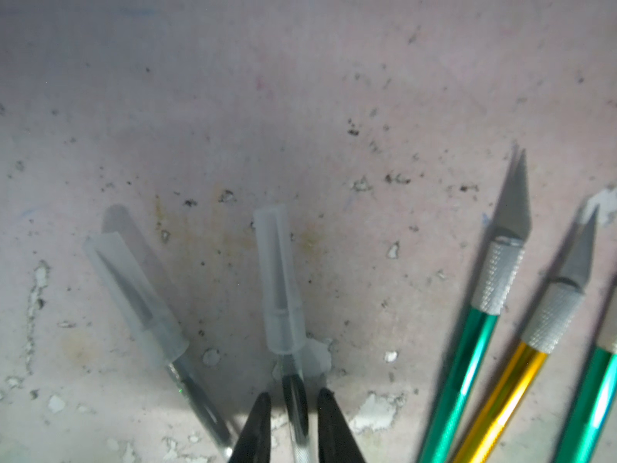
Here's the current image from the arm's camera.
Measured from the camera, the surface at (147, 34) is 6.5 centimeters away.
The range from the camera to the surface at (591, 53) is 7.1 centimeters.
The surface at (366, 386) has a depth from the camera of 8.9 centimeters.
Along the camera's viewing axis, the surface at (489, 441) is 9.1 centimeters out.
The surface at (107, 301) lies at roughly 7.9 centimeters from the camera.
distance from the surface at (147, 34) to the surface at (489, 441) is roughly 15.8 centimeters
